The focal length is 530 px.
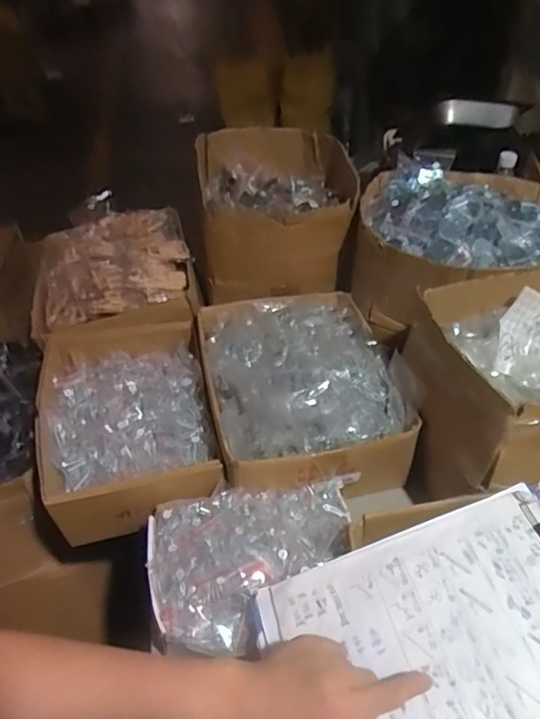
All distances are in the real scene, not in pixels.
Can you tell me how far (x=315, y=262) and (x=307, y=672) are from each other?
644 mm

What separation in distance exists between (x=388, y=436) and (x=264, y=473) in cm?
15.6

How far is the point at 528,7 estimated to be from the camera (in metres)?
1.377

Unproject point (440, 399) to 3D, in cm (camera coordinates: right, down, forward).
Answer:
(20.5, 5.1, 60.3)

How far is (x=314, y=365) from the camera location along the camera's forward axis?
0.717 m

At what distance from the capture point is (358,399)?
66.2 cm

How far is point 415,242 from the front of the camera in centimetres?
78.0

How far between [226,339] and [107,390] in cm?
18.0

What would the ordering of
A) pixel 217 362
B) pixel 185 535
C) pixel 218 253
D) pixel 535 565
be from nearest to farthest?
pixel 535 565 → pixel 185 535 → pixel 217 362 → pixel 218 253

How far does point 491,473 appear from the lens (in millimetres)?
539

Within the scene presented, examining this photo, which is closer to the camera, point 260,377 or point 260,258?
point 260,377

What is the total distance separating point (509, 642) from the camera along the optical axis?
0.394m

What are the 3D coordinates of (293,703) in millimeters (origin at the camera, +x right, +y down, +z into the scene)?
(18, 254, 350)

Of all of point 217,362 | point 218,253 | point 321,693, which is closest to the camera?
point 321,693

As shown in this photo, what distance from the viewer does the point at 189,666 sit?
1.282 feet

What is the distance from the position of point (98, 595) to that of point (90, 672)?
1.692ft

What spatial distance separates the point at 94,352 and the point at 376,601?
573mm

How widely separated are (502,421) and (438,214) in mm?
404

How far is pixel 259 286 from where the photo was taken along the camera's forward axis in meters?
0.898

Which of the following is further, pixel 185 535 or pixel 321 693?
pixel 185 535

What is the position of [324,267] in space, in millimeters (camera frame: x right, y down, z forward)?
(96, -140, 886)

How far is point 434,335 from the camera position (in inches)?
23.73
